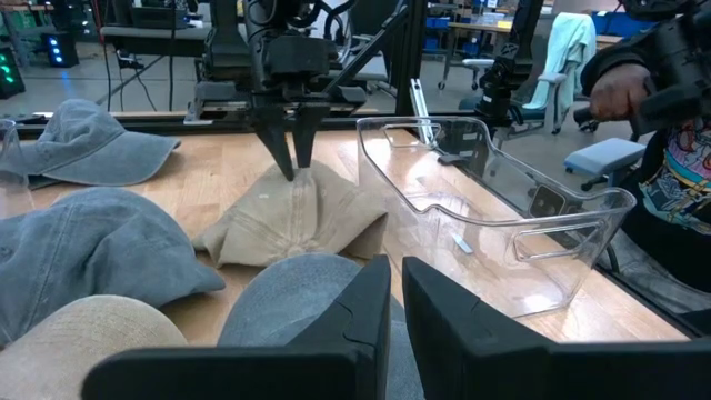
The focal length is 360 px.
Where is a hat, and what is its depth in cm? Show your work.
Position in the image: (291, 217)
Endpoints: (221, 218), (385, 206)
Size in the image = sqrt((385 - 221)**2 + (218 - 206)**2) = 164 px
Physical size ~ 16.5 cm
Distance from the camera = focal length * physical size / size in the image = 360 * 16.5 / 164 = 36.2 cm
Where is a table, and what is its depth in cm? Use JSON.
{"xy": [600, 315], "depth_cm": 32.7}
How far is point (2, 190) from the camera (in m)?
0.284
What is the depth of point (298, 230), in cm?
34.9
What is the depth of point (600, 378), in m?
0.035
